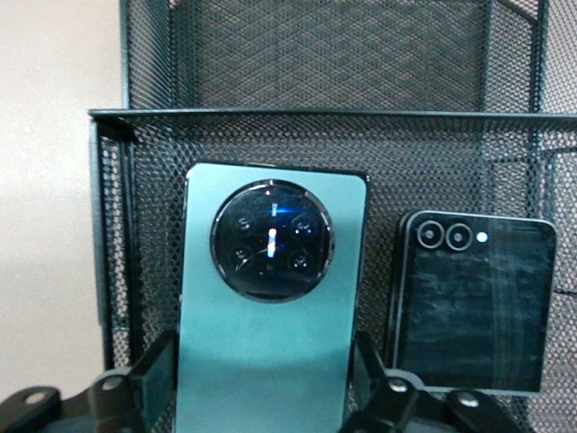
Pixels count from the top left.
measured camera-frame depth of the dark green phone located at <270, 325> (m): 0.137
